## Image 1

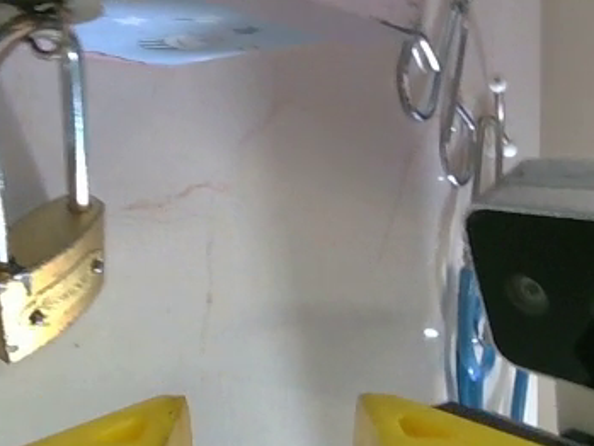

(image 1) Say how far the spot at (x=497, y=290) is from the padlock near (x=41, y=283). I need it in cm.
9.5 centimetres
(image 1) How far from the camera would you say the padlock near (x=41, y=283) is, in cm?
13.1 centimetres
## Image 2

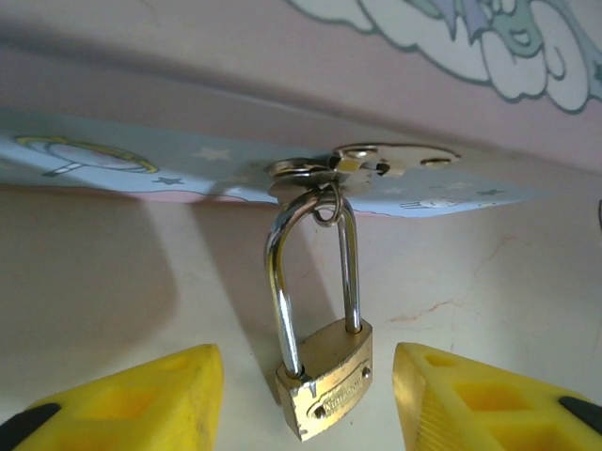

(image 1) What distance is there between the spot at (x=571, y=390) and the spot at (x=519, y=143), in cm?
39.7 centimetres
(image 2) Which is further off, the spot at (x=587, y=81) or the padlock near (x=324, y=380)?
the padlock near (x=324, y=380)
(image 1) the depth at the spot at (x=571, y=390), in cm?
16.1 centimetres
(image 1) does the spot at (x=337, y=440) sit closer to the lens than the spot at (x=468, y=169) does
yes
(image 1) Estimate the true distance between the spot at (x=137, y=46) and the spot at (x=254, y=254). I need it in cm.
9.3 centimetres
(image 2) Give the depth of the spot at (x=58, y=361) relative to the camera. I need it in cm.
8.5 centimetres
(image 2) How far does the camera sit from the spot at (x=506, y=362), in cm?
17.0 centimetres
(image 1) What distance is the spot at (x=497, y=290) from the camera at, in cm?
14.6 centimetres
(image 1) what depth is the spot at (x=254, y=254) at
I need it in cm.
22.7 centimetres
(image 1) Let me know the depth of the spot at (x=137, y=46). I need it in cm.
15.3 centimetres
